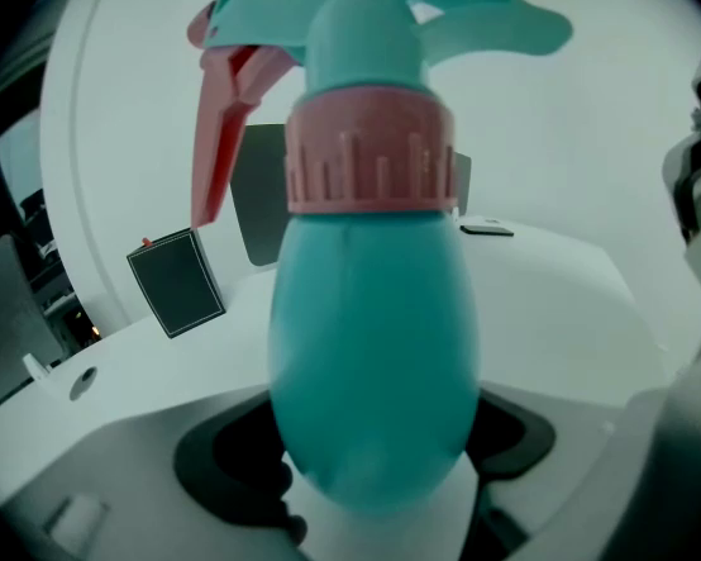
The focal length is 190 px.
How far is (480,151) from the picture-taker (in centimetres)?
60.2

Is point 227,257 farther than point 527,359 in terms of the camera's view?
Yes

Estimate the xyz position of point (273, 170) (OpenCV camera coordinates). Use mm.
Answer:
(-127, -180, 282)

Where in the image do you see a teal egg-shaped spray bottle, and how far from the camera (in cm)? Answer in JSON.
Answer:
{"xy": [375, 343], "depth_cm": 4.8}

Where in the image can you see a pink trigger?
(218,117)

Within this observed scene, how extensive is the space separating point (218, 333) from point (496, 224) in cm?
83.8

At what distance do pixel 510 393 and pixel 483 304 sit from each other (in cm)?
18.3

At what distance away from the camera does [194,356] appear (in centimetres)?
17.1

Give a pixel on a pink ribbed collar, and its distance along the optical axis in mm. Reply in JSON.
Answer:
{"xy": [371, 153], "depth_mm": 46}

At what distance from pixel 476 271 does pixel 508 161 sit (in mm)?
664

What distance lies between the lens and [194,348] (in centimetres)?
18.1

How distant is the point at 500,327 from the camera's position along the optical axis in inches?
6.67

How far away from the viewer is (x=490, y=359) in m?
0.14

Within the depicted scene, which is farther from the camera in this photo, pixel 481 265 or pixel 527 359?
pixel 481 265

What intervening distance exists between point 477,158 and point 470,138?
0.301 feet

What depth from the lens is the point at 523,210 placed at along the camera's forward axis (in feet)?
1.92

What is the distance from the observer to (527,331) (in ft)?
0.51

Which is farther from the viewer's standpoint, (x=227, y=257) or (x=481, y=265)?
(x=227, y=257)

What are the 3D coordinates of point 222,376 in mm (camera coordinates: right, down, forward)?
(-121, 88, 150)

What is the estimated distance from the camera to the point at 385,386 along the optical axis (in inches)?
1.89
